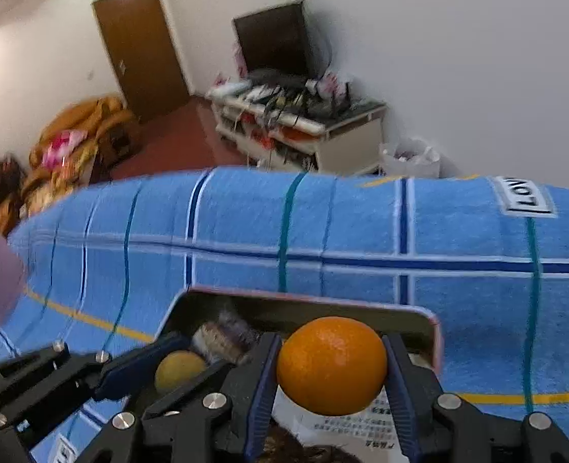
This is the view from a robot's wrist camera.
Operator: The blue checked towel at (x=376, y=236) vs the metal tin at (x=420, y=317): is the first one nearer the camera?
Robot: no
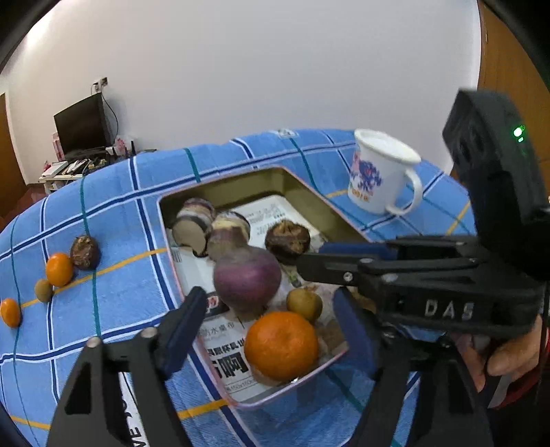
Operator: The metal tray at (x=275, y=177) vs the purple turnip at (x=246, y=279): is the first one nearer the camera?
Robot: no
